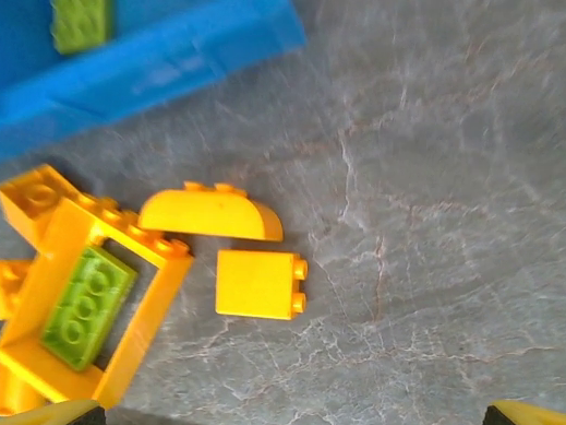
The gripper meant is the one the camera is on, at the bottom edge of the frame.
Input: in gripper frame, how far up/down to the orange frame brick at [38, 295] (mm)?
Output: 45 millimeters down.
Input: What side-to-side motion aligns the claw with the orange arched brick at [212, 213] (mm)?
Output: 36 millimeters to the left.
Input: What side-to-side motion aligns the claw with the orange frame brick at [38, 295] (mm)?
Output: 136 millimeters to the left.
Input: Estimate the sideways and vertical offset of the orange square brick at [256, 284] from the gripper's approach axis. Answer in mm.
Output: 17 millimeters to the left / 29 millimeters down.
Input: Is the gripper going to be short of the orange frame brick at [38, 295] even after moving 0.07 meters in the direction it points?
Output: Yes.
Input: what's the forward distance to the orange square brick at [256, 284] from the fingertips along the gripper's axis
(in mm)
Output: Roughly 111 millimeters.
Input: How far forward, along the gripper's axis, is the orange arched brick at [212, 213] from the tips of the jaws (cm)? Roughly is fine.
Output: Roughly 11 centimeters.
